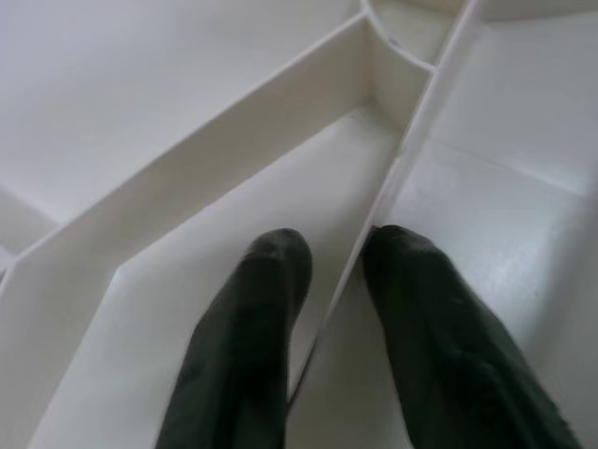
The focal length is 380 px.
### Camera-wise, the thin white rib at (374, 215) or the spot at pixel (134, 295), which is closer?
The thin white rib at (374, 215).

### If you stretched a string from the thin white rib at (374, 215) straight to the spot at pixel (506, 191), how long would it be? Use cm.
Around 3.6cm.

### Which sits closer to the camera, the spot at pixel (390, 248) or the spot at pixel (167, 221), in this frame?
The spot at pixel (390, 248).

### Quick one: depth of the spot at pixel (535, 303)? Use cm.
Around 9.3cm.

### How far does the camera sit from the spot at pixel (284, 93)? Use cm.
Around 10.3cm.

